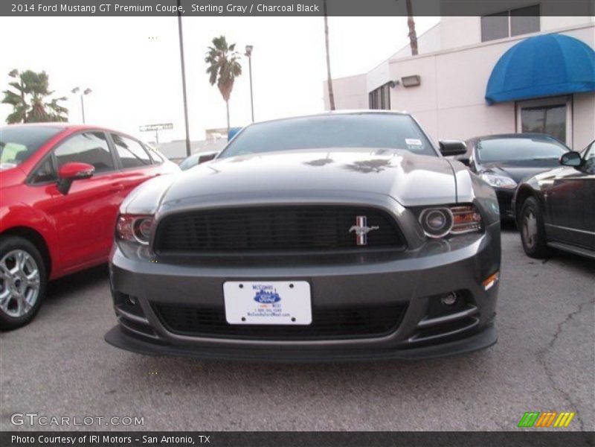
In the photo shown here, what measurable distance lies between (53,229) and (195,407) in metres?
2.10

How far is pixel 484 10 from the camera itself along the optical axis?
16953 millimetres

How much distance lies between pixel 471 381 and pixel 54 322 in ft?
8.99

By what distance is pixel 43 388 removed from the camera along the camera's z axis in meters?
2.50

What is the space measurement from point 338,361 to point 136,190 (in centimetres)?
147

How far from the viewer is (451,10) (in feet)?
57.4

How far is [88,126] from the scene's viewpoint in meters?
4.47

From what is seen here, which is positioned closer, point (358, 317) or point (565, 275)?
point (358, 317)

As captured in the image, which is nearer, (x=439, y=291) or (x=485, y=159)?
(x=439, y=291)

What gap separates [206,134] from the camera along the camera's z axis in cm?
5878

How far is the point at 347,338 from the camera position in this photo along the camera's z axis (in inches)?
81.9

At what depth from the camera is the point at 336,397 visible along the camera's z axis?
2.27 metres

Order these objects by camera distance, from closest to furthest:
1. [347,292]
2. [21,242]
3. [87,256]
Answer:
[347,292] → [21,242] → [87,256]

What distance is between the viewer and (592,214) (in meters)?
3.94

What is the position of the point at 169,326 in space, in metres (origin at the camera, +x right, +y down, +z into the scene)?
(-0.56, 0.46, 2.26)

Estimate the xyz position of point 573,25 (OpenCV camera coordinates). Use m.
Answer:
(7.64, -5.46, 14.12)

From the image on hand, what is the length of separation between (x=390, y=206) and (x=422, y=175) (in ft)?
1.29

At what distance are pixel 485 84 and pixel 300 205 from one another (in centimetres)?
1500

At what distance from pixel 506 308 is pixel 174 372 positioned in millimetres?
2212

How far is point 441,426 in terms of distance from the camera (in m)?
2.02

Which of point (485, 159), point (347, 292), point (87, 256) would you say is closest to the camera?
point (347, 292)

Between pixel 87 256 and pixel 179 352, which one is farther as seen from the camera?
pixel 87 256

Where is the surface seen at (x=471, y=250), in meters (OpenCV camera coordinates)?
(0.73, 0.11, 2.15)
